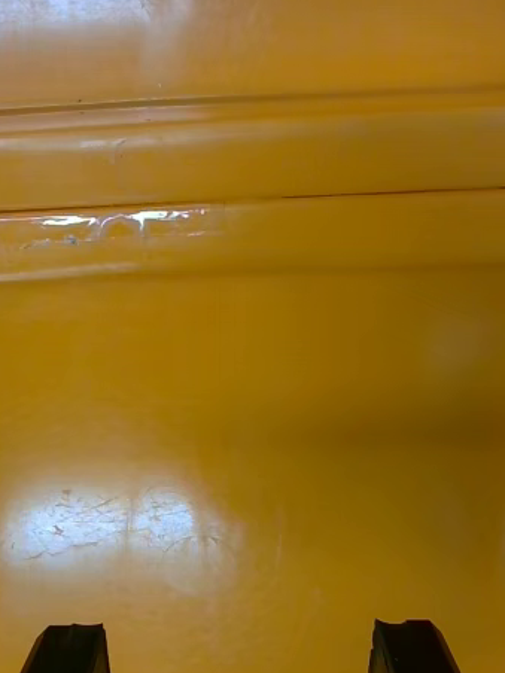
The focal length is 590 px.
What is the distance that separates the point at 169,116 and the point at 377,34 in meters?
0.06

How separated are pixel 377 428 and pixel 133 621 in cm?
13.6

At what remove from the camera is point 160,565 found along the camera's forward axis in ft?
0.77

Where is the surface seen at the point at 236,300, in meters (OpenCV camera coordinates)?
(-0.005, -0.012, 0.194)

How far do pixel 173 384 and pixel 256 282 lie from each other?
0.155ft

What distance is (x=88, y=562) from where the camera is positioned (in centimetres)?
23.3

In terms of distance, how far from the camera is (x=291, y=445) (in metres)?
0.21

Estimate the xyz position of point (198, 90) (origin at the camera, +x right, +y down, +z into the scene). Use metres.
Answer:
(-0.016, -0.071, 0.172)

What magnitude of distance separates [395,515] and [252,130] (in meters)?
0.16

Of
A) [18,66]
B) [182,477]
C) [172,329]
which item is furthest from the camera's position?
[182,477]

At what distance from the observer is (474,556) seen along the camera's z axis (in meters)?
0.23

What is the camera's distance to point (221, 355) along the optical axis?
0.20 metres

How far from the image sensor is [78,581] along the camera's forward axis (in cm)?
23.7

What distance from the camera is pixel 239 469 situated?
217mm

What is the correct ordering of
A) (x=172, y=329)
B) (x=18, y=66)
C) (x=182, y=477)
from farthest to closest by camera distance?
(x=182, y=477) → (x=172, y=329) → (x=18, y=66)

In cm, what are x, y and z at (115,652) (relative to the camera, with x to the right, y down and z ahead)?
(-6.1, 14.0, 25.0)

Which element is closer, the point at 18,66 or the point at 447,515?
the point at 18,66

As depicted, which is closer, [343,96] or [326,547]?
[343,96]

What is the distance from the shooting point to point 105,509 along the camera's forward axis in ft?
0.73

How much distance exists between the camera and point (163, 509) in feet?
0.73

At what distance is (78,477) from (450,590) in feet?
0.52

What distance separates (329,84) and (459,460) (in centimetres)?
13.8
